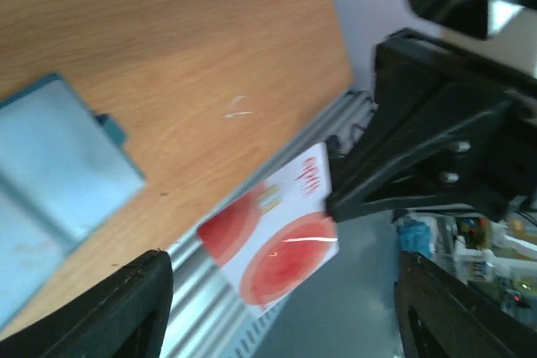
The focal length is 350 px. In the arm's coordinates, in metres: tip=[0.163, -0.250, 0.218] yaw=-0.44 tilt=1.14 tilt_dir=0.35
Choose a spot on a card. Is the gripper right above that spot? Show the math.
Card: pixel (270, 239)
Going straight down, the gripper lands at: (4, 245)
Gap right in the image ≈ 0.031 m
Gap up in the image ≈ 0.007 m
Image right, in the arm's axes = (cos(yaw), sin(yaw)) = (cos(-0.44), sin(-0.44)) = (0.905, -0.426)
Image up, in the arm's axes = (-sin(yaw), cos(yaw)) = (0.426, 0.905)
Move = gap right * image right + gap up * image up = 0.031 * (0.905, -0.426) + 0.007 * (0.426, 0.905) = (0.031, -0.007) m
Target = tip + move = (0.163, -0.250) + (0.031, -0.007) = (0.194, -0.257) m
Length of the move = sqrt(0.031^2 + (-0.007)^2) = 0.032 m
Lined up (within 0.02 m)? 0.032 >= 0.02, so no
